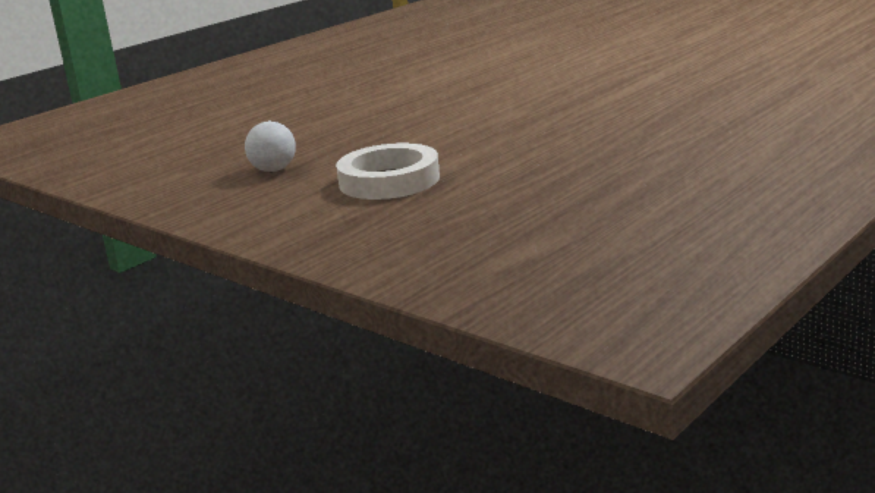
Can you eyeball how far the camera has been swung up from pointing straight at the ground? 67°
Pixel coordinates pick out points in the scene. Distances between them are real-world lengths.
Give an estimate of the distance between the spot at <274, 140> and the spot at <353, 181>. 130 millimetres
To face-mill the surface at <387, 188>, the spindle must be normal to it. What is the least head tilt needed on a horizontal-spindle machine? 0°
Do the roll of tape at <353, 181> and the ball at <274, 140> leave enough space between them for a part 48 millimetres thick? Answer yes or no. yes
